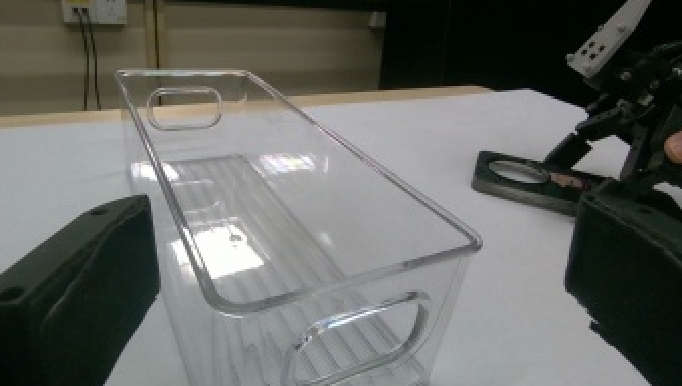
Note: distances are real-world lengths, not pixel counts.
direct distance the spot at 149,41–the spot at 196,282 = 4.9 ft
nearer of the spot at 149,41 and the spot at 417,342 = the spot at 417,342
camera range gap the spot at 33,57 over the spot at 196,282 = 3.5 ft
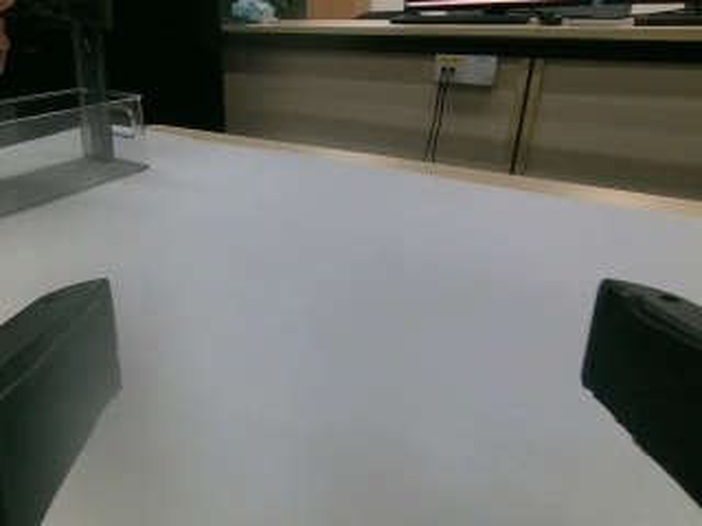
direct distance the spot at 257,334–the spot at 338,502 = 0.3 ft
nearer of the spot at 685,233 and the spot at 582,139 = the spot at 685,233
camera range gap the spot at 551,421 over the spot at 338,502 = 0.1 ft
